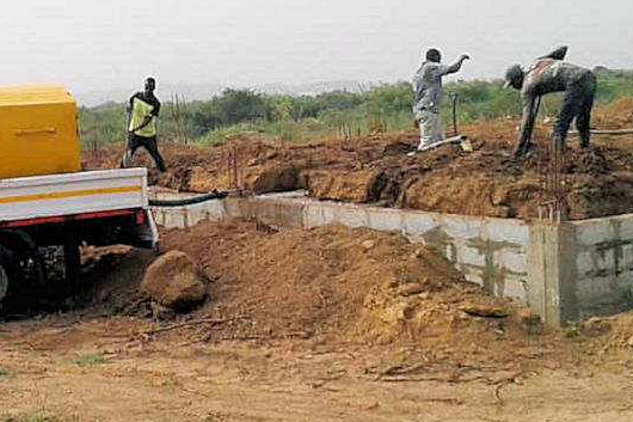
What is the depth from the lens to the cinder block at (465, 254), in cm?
870.3
